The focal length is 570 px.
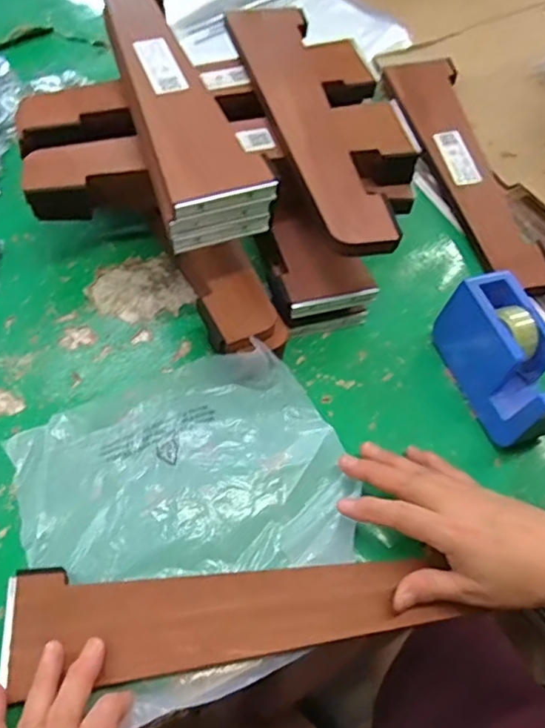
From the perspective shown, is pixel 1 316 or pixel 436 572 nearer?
pixel 436 572

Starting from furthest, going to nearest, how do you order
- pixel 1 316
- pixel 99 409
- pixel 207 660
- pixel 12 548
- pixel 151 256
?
1. pixel 151 256
2. pixel 1 316
3. pixel 99 409
4. pixel 12 548
5. pixel 207 660

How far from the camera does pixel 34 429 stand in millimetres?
448

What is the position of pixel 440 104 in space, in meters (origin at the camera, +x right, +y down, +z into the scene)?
(0.190, -0.294, 0.697)

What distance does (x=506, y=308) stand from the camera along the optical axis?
47.7 centimetres

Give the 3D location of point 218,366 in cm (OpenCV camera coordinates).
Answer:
(-4.8, 0.3, 50.7)

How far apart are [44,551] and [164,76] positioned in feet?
1.314

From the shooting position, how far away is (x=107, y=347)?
511 millimetres

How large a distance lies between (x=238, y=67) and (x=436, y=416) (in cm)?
39.4

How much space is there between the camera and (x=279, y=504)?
432 mm

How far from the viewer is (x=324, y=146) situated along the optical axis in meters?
0.517

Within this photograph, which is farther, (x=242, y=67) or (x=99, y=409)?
(x=242, y=67)

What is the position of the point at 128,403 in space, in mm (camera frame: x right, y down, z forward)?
(-121, 34, 471)

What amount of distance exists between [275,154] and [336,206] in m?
0.103

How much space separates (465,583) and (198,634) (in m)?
0.182

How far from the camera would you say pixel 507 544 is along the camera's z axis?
1.226 feet

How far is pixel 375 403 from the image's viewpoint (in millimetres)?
501

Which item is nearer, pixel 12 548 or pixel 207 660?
pixel 207 660

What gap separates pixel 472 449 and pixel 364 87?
37.0 centimetres

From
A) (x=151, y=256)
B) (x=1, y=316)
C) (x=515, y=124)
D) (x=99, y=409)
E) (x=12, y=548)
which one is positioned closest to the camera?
(x=12, y=548)

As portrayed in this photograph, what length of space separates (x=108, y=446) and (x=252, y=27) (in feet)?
1.482

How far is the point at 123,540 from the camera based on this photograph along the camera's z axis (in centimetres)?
40.8

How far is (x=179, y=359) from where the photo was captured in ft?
1.666
